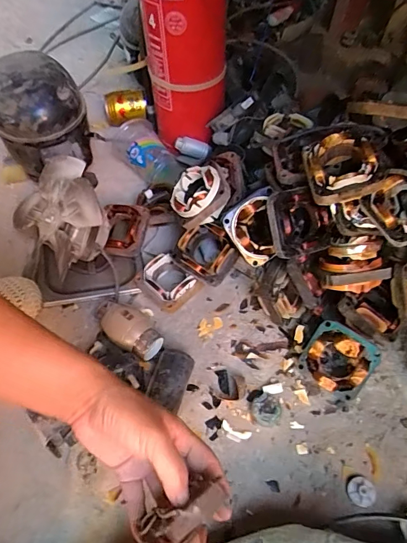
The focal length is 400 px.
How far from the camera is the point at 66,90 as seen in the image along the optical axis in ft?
2.035

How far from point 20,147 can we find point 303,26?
735mm

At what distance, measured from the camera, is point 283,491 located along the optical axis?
1.519 feet

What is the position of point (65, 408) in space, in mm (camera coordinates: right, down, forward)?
(-112, 111, 326)

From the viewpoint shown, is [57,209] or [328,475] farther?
[57,209]

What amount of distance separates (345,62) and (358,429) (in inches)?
29.24

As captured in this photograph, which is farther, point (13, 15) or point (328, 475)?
point (13, 15)

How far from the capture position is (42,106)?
610 millimetres

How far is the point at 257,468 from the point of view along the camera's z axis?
0.479m

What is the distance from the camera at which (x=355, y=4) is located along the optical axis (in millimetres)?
791

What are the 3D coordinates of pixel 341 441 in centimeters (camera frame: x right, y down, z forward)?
(16.8, 20.7, 48.9)

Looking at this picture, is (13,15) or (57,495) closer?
(57,495)

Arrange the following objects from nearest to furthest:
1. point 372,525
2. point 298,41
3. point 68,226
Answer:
point 372,525 → point 68,226 → point 298,41

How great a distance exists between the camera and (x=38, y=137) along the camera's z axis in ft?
2.006

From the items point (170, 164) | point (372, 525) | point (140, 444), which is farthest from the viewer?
point (170, 164)

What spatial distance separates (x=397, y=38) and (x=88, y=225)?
80.2 cm

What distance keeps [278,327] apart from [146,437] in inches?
11.79

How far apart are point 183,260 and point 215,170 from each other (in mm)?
130

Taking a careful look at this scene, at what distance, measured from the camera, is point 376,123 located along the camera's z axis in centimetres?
50.9

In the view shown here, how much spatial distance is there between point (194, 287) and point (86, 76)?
0.638m

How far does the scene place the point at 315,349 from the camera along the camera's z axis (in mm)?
514

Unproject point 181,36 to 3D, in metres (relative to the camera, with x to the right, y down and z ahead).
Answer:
(-0.032, -0.337, 0.576)

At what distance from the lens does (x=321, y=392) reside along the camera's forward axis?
52.0cm
